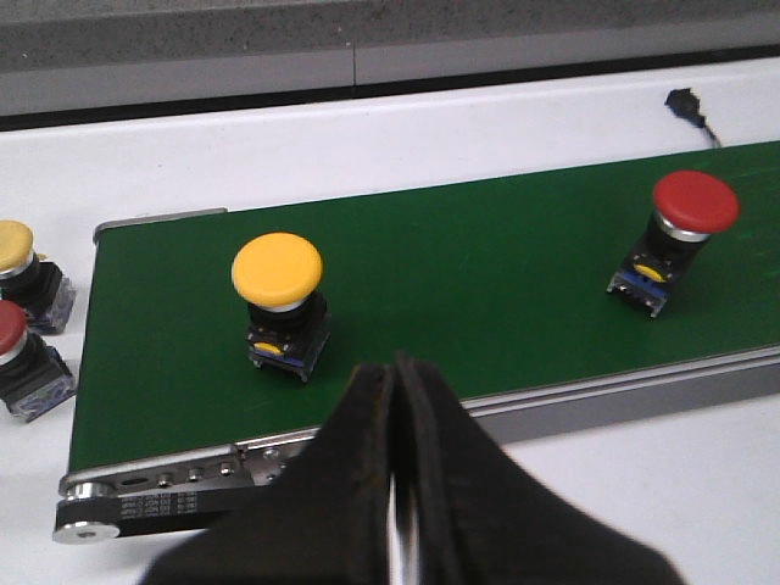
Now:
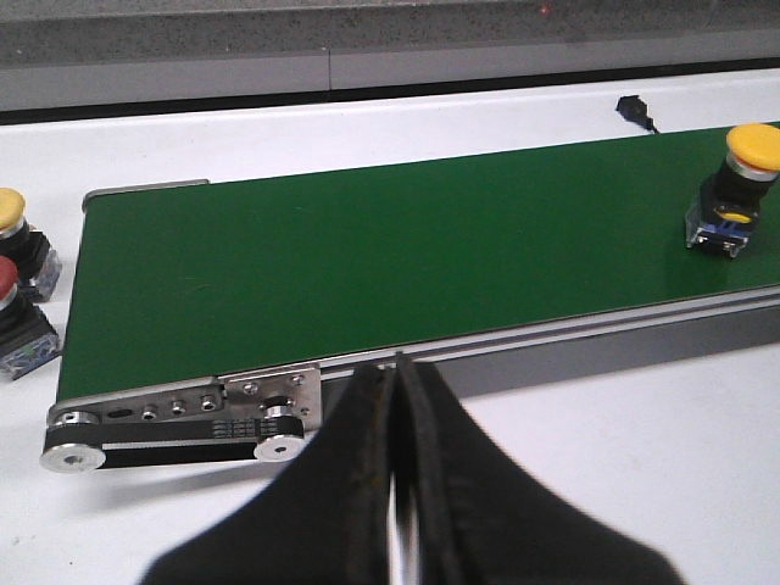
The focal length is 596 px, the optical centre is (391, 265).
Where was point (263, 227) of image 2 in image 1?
hidden
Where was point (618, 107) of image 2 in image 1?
[668, 102]
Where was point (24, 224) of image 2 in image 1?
[34, 258]
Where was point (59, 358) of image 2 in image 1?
[75, 396]
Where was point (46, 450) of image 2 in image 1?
[58, 527]
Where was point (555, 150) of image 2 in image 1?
[601, 167]
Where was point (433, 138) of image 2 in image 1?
[465, 139]
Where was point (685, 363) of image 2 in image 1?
[739, 407]
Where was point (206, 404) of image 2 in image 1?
[224, 471]
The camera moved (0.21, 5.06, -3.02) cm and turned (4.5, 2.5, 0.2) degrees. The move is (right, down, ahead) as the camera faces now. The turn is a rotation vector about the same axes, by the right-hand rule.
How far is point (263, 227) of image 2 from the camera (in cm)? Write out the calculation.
Match in image 1: hidden, so can't triangulate
Estimated depth ≈ 37.5 cm
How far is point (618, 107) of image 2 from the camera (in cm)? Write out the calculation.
Match in image 1: (668, 102)
Lens distortion: small
With the camera's turn undone = (668, 102) rotated by (-4.5, -2.5, -0.2) degrees = (632, 153)
Parallax in y = 153 - 107 = 46 px
Pixels from centre = 153 - 265 = -112 px
Depth = (focal length * move down - pixels from centre * move ahead) / parallax = (596 * 5.06 - (-112) * (-3.02)) / 46 = (3015.76 - 338.24) / 46 = 2677.52 / 46 = 58.2 cm
